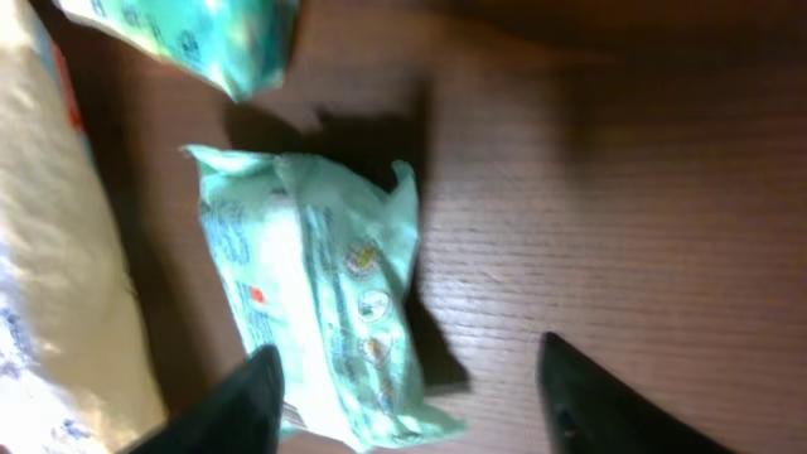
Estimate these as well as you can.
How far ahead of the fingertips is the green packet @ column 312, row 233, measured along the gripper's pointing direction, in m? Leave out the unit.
0.021
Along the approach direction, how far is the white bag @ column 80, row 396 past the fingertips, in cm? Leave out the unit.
2.5
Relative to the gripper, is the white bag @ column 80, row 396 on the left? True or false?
true
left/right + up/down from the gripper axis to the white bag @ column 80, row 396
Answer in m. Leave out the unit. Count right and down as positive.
(-0.105, 0.036)
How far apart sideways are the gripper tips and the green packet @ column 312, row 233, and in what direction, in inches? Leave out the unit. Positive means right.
-0.9
